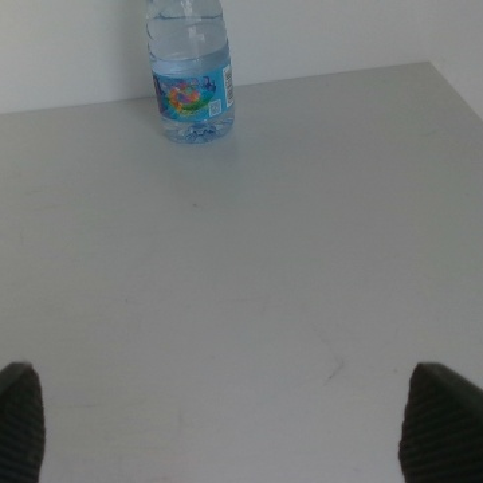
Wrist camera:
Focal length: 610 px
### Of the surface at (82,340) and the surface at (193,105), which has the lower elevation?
The surface at (82,340).

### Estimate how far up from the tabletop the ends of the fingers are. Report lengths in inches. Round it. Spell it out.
Five inches.

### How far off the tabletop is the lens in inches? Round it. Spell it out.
Nine inches.

